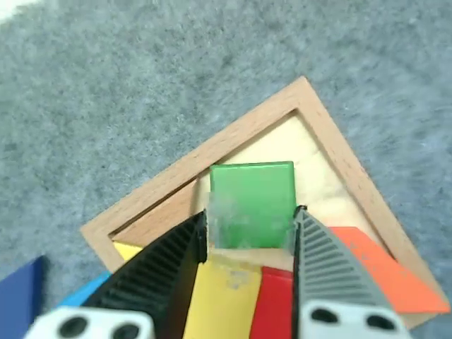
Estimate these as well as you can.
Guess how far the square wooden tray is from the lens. 13.2 centimeters.
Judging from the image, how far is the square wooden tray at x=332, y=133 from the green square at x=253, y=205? 4.5 centimeters.
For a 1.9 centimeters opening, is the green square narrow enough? No.
